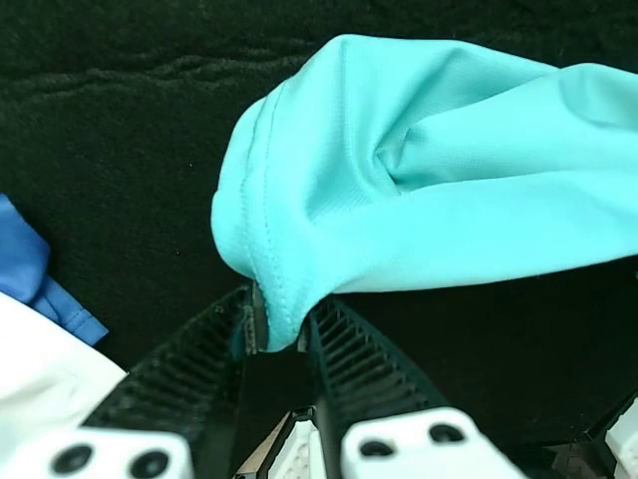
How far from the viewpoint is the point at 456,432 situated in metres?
0.078

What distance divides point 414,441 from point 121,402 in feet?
0.174

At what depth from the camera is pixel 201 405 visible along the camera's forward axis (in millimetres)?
87

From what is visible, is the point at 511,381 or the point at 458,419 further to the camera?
the point at 511,381

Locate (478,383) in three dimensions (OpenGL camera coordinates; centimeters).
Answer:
(10.7, -9.5, -28.5)

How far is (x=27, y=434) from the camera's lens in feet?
0.745

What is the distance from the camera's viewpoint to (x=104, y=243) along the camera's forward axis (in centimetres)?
24.0

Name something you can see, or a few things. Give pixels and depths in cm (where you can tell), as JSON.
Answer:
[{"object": "blue cloth", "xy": [29, 268], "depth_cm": 22.0}, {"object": "white cloth", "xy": [40, 383], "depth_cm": 22.5}, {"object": "shirt", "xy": [428, 171]}]

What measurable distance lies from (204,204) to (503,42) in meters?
0.160

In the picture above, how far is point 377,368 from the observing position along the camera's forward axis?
0.099 meters

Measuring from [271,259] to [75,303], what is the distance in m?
0.161

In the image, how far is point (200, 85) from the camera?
0.694ft

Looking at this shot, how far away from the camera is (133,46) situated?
206 millimetres

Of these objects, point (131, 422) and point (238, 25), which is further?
point (238, 25)

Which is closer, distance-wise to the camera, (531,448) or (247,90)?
(247,90)

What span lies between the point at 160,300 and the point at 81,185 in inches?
2.90

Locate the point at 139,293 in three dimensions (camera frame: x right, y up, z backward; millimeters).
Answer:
(-92, -34, -250)

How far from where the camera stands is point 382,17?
0.200 meters
